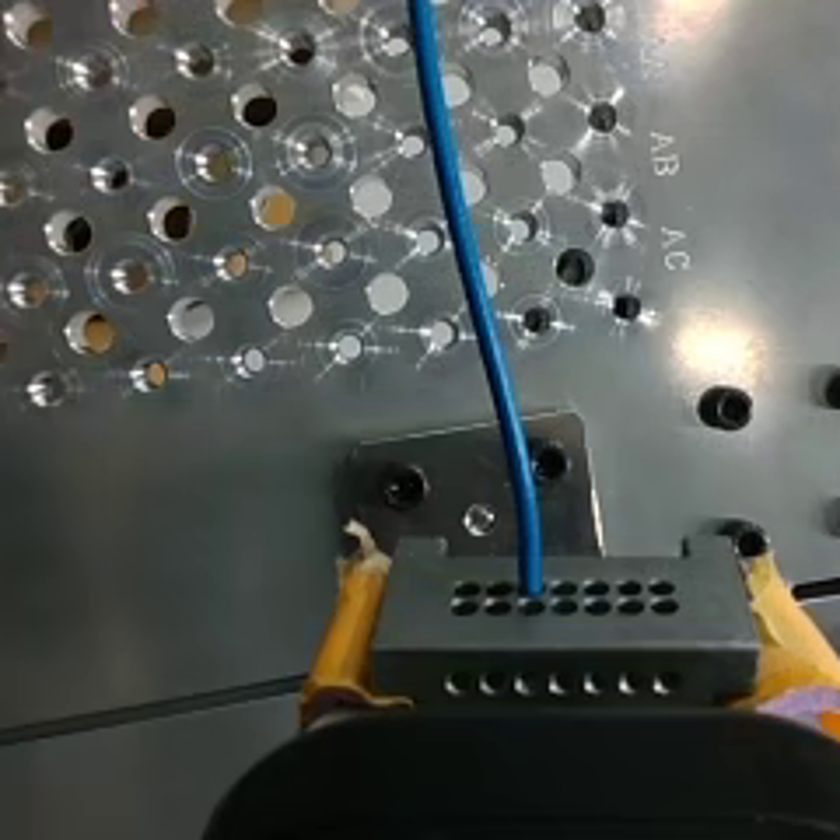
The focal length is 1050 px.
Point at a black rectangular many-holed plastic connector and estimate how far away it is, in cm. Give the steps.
Location: (638, 638)
Opposite edges: (379, 623), (754, 623)
Size in pixels = 754 − 379 = 375 px
Actual size ≈ 4.0 cm
Depth = focal length × actual size ÷ size in pixels = 1050 × 4.0 ÷ 375 = 11.2 cm
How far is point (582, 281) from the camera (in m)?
0.23
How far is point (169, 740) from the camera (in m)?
0.22
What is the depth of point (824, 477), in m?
0.24
